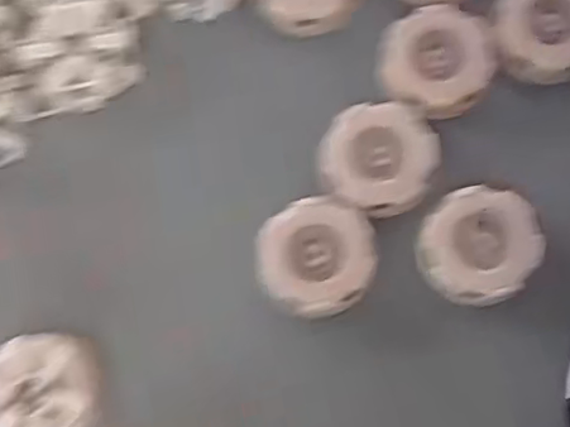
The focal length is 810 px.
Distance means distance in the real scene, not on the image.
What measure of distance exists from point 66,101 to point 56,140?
0.024 metres

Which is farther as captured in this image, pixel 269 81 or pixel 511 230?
pixel 269 81

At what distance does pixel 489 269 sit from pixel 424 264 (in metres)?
0.035

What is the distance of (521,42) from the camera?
0.451 metres

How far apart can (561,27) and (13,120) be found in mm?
320

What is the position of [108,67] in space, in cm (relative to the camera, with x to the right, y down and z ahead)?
(-10.3, -8.5, 47.4)

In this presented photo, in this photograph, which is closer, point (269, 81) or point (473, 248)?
point (473, 248)

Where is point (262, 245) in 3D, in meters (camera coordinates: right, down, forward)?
(-0.012, 0.017, 0.439)

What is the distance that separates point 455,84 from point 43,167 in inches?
9.52

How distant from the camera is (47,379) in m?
0.432

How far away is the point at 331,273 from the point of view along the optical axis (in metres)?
0.434

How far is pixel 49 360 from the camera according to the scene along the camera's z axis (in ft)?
1.428

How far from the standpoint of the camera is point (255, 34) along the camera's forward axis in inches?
18.91

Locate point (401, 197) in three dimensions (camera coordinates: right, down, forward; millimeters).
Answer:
(64, -9, 441)

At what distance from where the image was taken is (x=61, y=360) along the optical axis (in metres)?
0.435

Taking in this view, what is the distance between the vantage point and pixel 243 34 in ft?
1.574

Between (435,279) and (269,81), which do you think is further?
(269,81)

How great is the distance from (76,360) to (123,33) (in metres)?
0.188

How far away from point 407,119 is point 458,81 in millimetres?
35

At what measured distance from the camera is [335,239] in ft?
1.432

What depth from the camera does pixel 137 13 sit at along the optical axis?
19.18 inches
